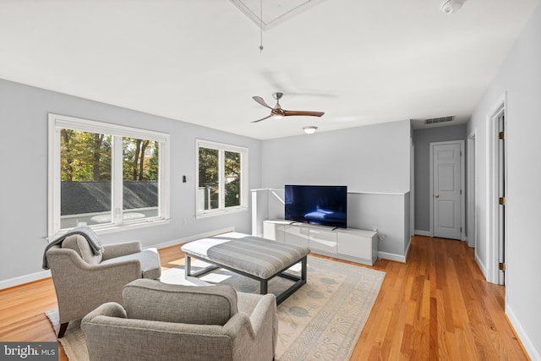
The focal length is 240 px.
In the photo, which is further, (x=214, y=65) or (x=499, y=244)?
(x=499, y=244)

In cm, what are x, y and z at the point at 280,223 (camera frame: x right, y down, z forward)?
(20, 87, 477)

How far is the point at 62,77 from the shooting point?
2719 millimetres

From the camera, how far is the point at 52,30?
187 cm

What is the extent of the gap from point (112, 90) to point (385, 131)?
452 centimetres

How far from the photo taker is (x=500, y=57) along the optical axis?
225 centimetres

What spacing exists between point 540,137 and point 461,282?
2.24m

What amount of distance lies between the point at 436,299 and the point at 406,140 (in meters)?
2.71

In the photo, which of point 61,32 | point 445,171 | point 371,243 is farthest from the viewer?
point 445,171

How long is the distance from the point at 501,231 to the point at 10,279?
6.02m

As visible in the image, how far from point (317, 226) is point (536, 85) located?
11.0 ft

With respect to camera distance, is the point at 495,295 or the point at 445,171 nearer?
the point at 495,295

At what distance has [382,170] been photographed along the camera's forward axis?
455 centimetres

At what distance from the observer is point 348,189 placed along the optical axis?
492cm

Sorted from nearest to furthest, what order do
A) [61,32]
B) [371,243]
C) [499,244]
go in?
[61,32] → [499,244] → [371,243]

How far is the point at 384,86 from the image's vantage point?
2.91m

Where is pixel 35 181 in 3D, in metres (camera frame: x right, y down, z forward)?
(-3.01, 0.01, 3.05)

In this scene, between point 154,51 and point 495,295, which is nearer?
point 154,51

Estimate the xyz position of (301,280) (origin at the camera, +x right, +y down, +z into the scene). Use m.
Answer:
(0.40, 1.29, 3.07)

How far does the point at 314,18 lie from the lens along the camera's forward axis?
169 centimetres

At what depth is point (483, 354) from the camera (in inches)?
71.9

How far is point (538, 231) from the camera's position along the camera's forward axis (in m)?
1.66

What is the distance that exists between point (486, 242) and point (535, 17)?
2.70 meters
